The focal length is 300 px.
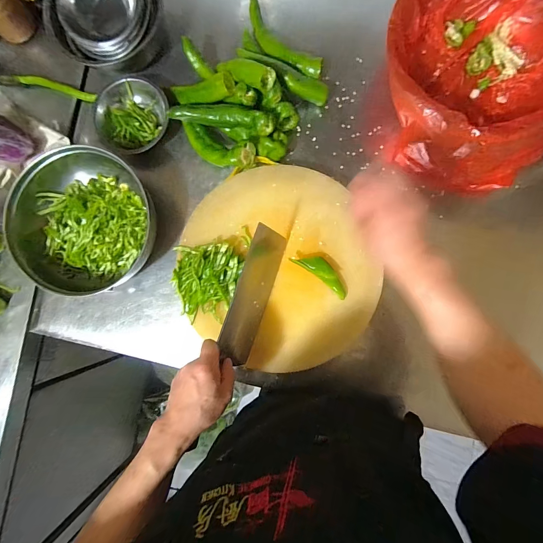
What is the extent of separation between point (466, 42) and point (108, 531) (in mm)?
888

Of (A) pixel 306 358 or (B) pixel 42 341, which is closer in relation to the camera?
(A) pixel 306 358

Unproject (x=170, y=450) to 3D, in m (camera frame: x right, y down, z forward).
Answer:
(-0.122, 0.218, 0.369)

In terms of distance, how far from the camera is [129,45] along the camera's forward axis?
552mm

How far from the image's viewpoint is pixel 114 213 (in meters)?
0.57

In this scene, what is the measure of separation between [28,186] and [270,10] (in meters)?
0.59

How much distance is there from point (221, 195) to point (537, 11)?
591 mm

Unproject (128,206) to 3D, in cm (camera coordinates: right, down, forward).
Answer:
(-27.2, -12.4, 57.8)

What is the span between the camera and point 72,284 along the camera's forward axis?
23.09 inches

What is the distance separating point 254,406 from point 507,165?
0.60 meters

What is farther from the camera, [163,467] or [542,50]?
[542,50]

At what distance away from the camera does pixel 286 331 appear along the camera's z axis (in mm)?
531

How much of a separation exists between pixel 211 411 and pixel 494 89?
706 millimetres

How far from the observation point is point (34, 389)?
0.68 m

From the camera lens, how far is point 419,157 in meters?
0.51

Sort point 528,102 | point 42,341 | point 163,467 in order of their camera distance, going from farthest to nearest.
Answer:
point 42,341 → point 528,102 → point 163,467

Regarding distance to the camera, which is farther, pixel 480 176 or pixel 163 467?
pixel 480 176

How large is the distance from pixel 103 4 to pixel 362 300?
699mm

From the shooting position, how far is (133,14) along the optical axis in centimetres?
54.9

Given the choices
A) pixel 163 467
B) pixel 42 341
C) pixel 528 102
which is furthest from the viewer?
pixel 42 341

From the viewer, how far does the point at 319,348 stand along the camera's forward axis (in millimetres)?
531

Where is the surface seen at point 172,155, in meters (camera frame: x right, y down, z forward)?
(-0.194, -0.229, 0.596)

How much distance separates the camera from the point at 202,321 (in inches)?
21.43
